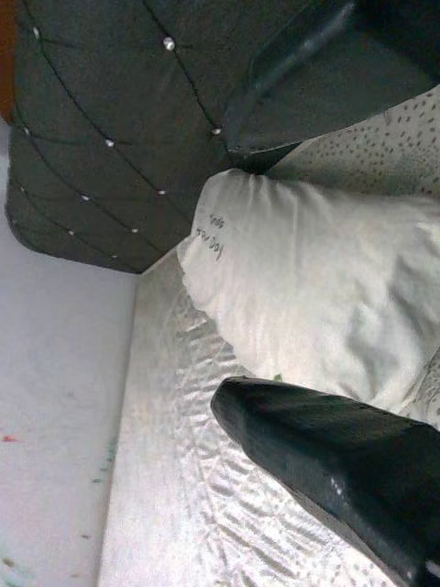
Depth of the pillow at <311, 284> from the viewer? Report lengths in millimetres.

487

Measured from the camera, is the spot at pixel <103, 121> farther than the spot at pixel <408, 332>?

Yep

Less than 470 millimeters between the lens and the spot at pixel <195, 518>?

Nope

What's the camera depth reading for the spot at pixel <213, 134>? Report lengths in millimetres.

781

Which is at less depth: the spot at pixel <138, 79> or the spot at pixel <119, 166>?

spot at pixel <138, 79>

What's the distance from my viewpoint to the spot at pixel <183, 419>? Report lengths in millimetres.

1003

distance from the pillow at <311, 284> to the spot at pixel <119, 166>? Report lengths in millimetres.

624

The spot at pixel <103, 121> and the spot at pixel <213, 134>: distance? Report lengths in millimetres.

227

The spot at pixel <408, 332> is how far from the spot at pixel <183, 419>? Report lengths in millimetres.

715

